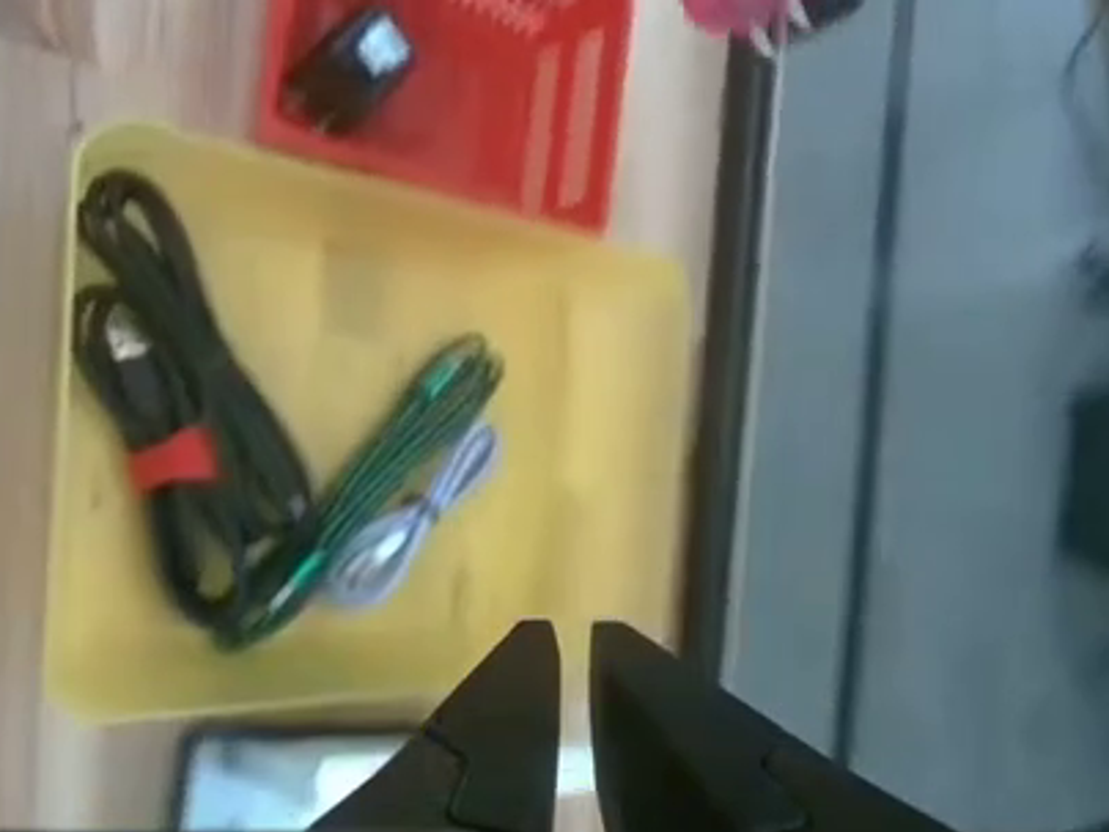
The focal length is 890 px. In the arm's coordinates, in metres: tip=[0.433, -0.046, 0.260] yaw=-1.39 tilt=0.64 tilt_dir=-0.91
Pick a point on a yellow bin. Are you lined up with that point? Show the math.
Yellow bin: at (638, 443)
Spot straight below the gripper: (121, 498)
Error right in the picture ≈ 0.222 m
Error up in the picture ≈ 0.019 m
Picture right, in the arm's axes = (cos(yaw), sin(yaw)) = (cos(-1.39), sin(-1.39)) = (0.180, -0.984)
Picture up, in the arm's axes = (-sin(yaw), cos(yaw)) = (0.984, 0.180)
Move = error right * picture right + error up * picture up = 0.222 * (0.180, -0.984) + 0.019 * (0.984, 0.180) = (0.059, -0.215) m
Goal = tip + move = (0.433, -0.046) + (0.059, -0.215) = (0.492, -0.261) m
Length of the move = sqrt(0.059^2 + (-0.215)^2) = 0.223 m
Lined up (within 0.02 m)? 0.223 >= 0.02, so no
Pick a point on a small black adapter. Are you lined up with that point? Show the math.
Small black adapter: at (352, 64)
Spot straight below the gripper: (121, 498)
Error right in the picture ≈ 0.088 m
Error up in the picture ≈ 0.172 m
Picture right, in the arm's axes = (cos(yaw), sin(yaw)) = (cos(-1.39), sin(-1.39)) = (0.180, -0.984)
Picture up, in the arm's axes = (-sin(yaw), cos(yaw)) = (0.984, 0.180)
Move = error right * picture right + error up * picture up = 0.088 * (0.180, -0.984) + 0.172 * (0.984, 0.180) = (0.185, -0.056) m
Goal = tip + move = (0.433, -0.046) + (0.185, -0.056) = (0.618, -0.102) m
Length of the move = sqrt(0.185^2 + (-0.056)^2) = 0.193 m
Lined up (within 0.02 m)? 0.193 >= 0.02, so no
